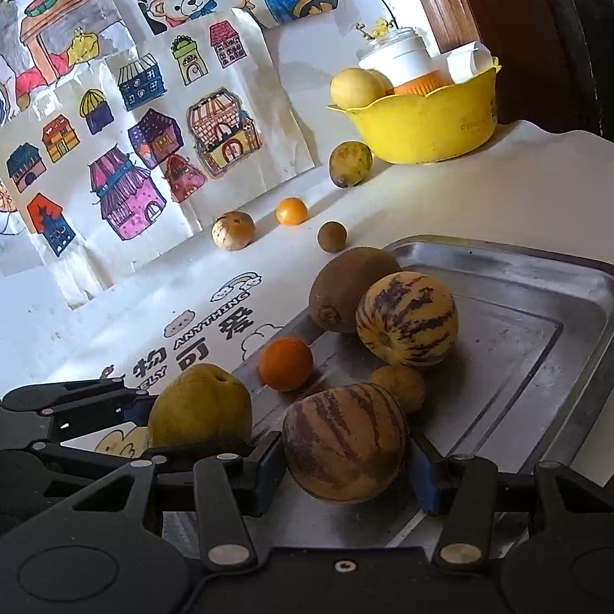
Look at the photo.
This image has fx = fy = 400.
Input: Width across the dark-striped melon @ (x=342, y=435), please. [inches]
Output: My estimate is 1.6 in.
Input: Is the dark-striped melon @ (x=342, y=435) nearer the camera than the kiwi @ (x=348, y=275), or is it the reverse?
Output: The dark-striped melon is nearer.
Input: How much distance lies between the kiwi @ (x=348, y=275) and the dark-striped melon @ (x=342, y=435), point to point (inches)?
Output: Approximately 5.0 in.
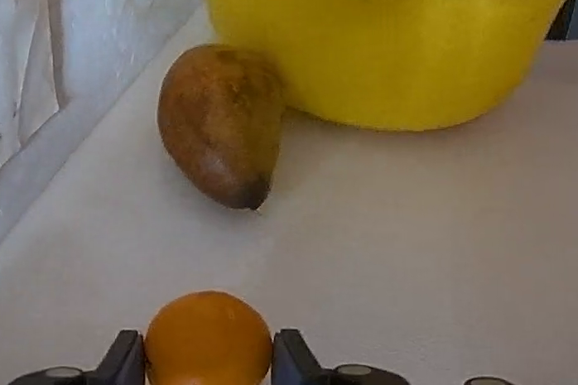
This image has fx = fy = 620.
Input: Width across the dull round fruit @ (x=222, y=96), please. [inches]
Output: My estimate is 1.9 in.
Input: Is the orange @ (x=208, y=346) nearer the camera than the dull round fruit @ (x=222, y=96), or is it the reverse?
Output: The orange is nearer.
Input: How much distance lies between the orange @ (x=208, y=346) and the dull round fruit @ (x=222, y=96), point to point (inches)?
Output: Approximately 4.2 in.
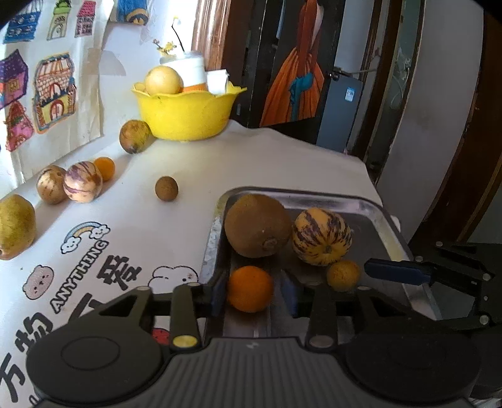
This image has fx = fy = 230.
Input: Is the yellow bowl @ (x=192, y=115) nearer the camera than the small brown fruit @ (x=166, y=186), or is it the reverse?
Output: The small brown fruit is nearer.
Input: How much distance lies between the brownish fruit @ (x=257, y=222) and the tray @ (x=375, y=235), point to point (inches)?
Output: Approximately 5.9 in.
